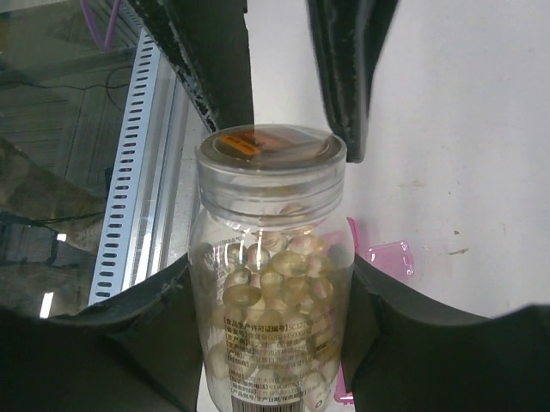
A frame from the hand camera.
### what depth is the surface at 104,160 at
134.2 cm

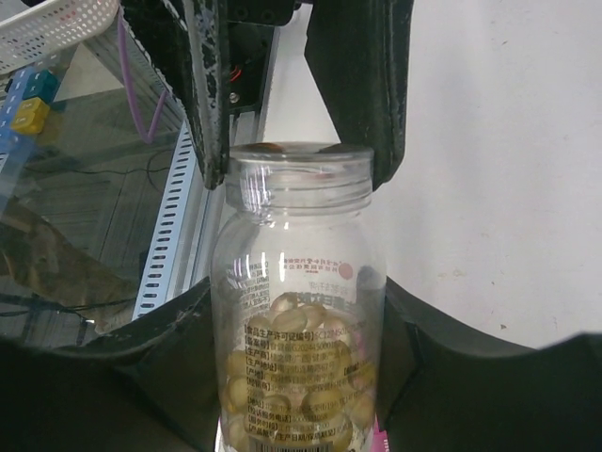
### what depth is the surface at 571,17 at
38.2 cm

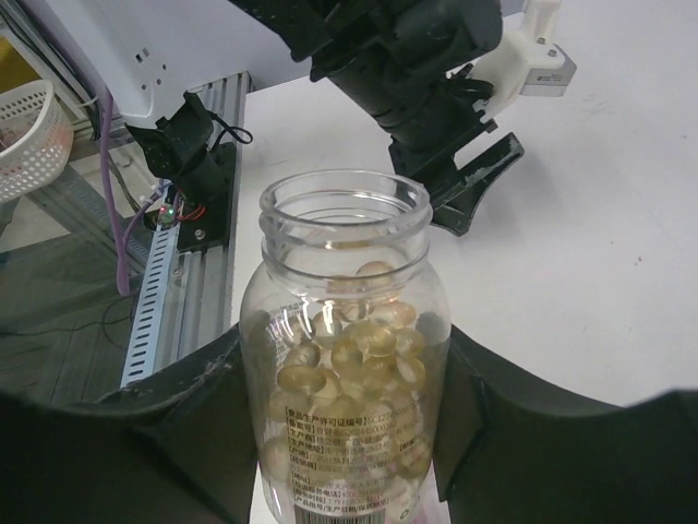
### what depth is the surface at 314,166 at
57.6 cm

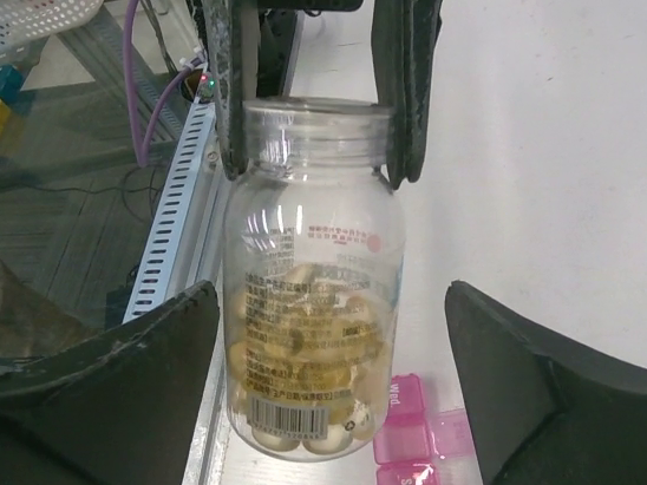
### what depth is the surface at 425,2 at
11.1 cm

